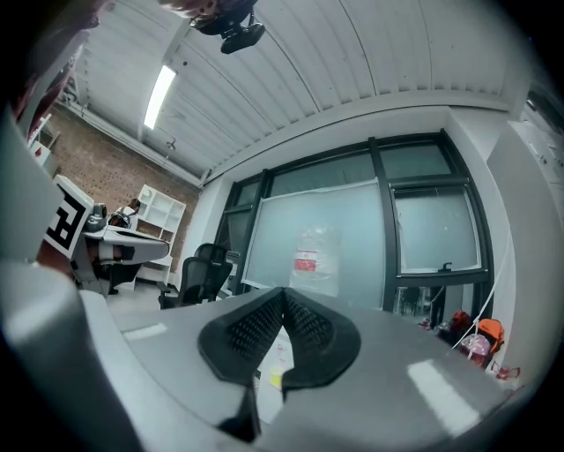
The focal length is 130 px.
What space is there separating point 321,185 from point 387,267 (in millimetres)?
1179

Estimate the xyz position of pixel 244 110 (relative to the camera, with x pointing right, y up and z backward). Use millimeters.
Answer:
(-533, 1511, -1435)

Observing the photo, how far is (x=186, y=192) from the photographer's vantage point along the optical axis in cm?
274.2

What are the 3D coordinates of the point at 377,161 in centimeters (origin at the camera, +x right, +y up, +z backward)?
(94.8, 61.8, -111.4)

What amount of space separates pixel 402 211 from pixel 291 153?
5.036ft

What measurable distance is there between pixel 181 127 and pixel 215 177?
1.233 metres

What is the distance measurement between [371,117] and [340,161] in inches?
25.84

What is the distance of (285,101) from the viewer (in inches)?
50.64

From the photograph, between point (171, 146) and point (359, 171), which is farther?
point (171, 146)

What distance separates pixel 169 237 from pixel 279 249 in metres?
2.561

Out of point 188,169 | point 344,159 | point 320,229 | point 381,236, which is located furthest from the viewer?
point 188,169

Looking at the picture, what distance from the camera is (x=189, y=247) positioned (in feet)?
7.601

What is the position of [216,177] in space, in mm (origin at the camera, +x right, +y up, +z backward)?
(-1520, 1030, -2701)

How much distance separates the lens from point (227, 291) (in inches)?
74.55

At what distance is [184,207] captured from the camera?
2.551 meters

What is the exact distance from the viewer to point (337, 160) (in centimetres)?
161.0

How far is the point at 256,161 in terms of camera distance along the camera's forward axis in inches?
80.14

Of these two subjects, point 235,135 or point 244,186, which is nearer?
point 235,135

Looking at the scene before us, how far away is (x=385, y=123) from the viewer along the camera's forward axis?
3.330 ft

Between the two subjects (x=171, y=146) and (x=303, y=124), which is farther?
(x=171, y=146)

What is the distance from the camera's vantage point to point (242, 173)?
2.379m

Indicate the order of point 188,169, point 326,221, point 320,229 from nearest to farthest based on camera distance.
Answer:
point 320,229, point 326,221, point 188,169

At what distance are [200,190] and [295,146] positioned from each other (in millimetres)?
2699
